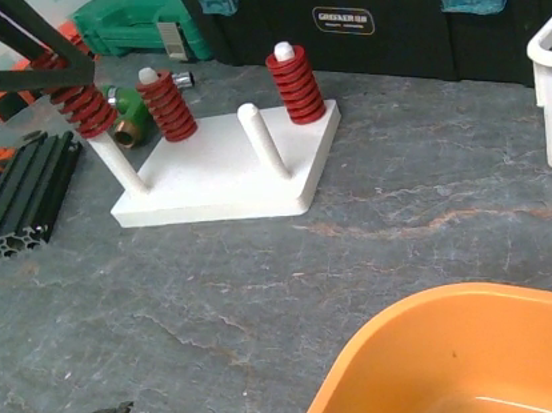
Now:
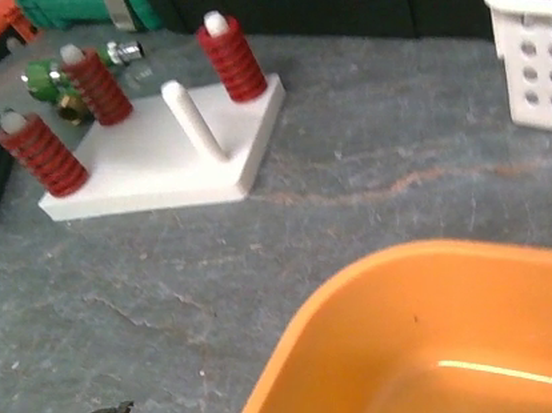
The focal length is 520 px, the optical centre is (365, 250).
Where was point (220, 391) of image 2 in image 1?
[262, 412]
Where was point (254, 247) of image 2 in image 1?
[296, 274]
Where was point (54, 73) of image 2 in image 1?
[112, 100]
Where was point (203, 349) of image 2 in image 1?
[246, 371]
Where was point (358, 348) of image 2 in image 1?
[399, 379]
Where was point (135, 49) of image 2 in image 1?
[186, 78]
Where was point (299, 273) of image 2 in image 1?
[339, 303]
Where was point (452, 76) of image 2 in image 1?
[491, 119]
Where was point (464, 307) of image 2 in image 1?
[501, 346]
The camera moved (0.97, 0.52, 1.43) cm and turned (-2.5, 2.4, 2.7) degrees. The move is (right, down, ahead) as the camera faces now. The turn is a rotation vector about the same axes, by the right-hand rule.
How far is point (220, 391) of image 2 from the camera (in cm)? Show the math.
Match in image 1: (262, 412)
Lens distortion: small
Without the rotation = (262, 412) rotated by (2.5, -2.4, -2.7) degrees = (248, 394)
Parallax in x = 248 − 220 = 28 px
Pixels from centre = 248 − 365 = -117 px
Depth = (focal length × move right − pixels from centre × move ahead) / parallax = (520 × 0.97 − (-117) × 1.43) / 28 = (504.4 − (-167.31)) / 28 = 671.71 / 28 = 24.0 cm
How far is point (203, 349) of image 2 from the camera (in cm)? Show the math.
Match in image 1: (246, 371)
Lens distortion: small
Without the rotation = (246, 371) rotated by (2.5, -2.4, -2.7) degrees = (229, 354)
Parallax in x = 229 − 203 = 26 px
Pixels from centre = 229 − 365 = -136 px
Depth = (focal length × move right − pixels from centre × move ahead) / parallax = (520 × 0.97 − (-136) × 1.43) / 26 = (504.4 − (-194.48)) / 26 = 698.88 / 26 = 26.9 cm
